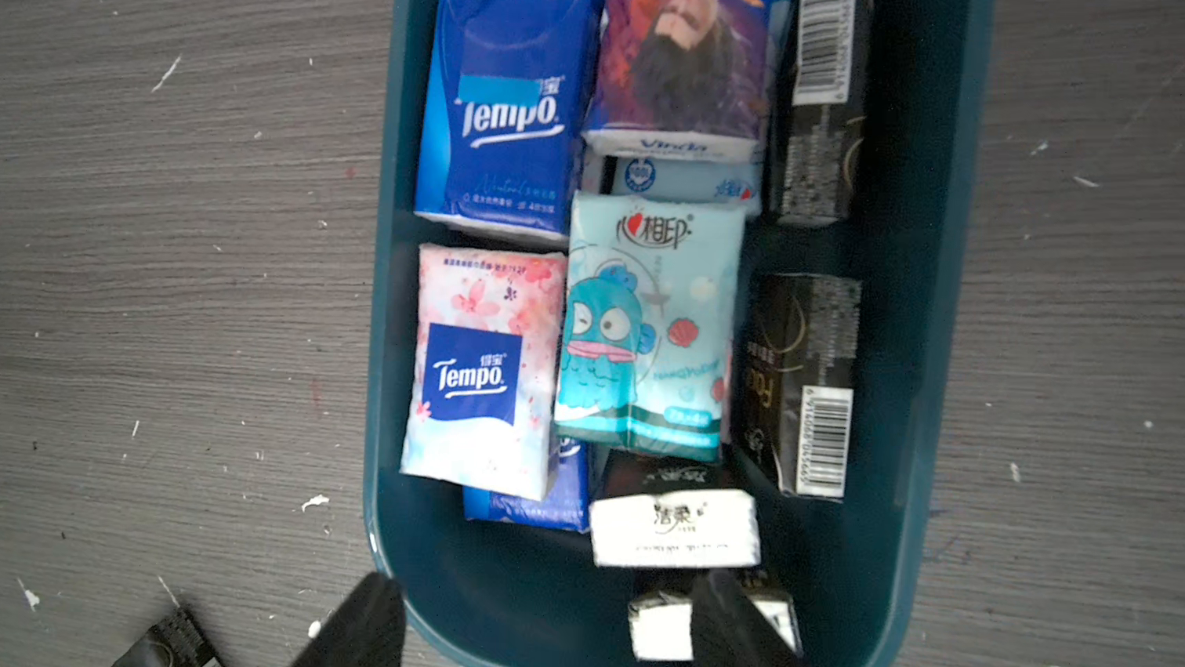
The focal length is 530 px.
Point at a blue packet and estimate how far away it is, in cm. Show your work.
Pixel: (518, 26)
Edges: (427, 93), (581, 113)
Apparent span = √((581 - 427)² + (113 - 93)²) = 155 px
Actual span ≈ 5.1 cm
Depth = focal length · actual span / apparent span = 530 · 5.1 / 155 = 17.4 cm
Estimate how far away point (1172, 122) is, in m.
0.174
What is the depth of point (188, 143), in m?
0.269
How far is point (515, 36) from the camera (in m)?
0.163
